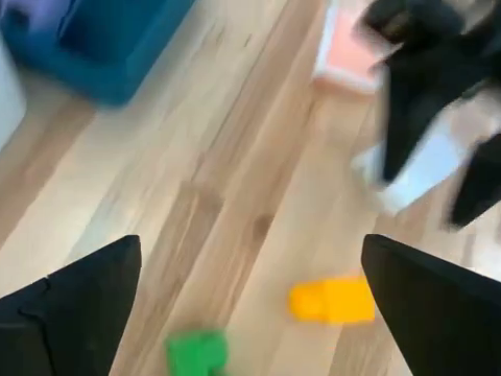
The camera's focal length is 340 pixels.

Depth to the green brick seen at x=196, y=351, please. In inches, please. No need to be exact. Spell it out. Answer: Nine inches
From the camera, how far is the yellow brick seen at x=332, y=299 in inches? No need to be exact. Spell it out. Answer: Ten inches
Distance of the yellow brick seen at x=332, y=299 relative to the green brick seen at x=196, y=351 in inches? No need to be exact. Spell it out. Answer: Four inches
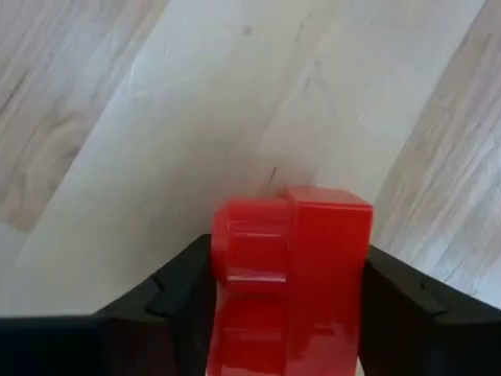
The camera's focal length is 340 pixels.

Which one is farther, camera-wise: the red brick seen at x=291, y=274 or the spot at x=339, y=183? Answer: The spot at x=339, y=183
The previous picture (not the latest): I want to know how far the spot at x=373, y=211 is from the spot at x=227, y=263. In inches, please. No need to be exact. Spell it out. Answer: Six inches
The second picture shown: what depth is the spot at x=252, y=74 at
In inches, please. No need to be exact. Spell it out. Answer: Four inches
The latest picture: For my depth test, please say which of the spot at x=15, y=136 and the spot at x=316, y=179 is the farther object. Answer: The spot at x=316, y=179
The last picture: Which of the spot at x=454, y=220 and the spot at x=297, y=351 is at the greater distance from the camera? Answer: The spot at x=454, y=220
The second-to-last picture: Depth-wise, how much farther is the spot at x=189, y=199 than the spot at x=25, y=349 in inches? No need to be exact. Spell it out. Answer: Nine inches
